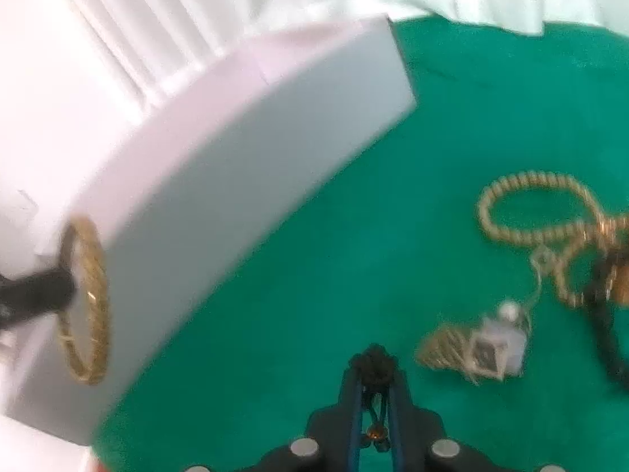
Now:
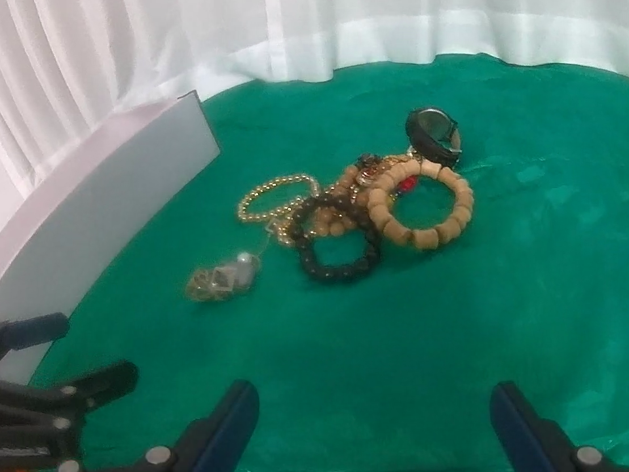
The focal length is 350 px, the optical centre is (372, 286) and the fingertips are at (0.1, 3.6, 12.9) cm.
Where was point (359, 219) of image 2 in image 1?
out of view
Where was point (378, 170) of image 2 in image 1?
out of view
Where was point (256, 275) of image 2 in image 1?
[528, 347]
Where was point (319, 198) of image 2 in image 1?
out of view
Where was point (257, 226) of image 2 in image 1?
[515, 252]
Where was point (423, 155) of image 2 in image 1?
out of view
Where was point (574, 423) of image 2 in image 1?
out of view
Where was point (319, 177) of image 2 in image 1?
[596, 193]
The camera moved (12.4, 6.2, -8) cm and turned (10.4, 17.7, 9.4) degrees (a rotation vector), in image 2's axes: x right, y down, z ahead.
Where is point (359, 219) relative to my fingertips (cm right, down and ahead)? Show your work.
In image 1: out of view, so can't triangulate
Depth ≈ 25.4 cm
Right of the camera = (x − centre x) × depth ÷ focal length = (359 − 372) × 25.4 ÷ 350 = -0.9 cm
Down from the camera = (y − centre y) × depth ÷ focal length = (219 − 286) × 25.4 ÷ 350 = -4.9 cm
Offset = (right, down, depth) − fingertips = (-0.9, -4.9, 25.4) − (0.1, 3.6, 12.9) = (-1.0, -8.5, 12.5) cm
If I closed now, would that point be between the fingertips? no
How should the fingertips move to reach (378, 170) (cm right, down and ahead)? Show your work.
In image 1: out of view, so can't triangulate
Depth ≈ 28.3 cm
Right of the camera ≈ 0.5 cm
Down from the camera ≈ -9.7 cm
Offset = (right, down, depth) − fingertips = (0.5, -9.7, 28.3) − (0.1, 3.6, 12.9) = (0.4, -13.3, 15.4) cm
If I closed now, would that point be between the fingertips? no
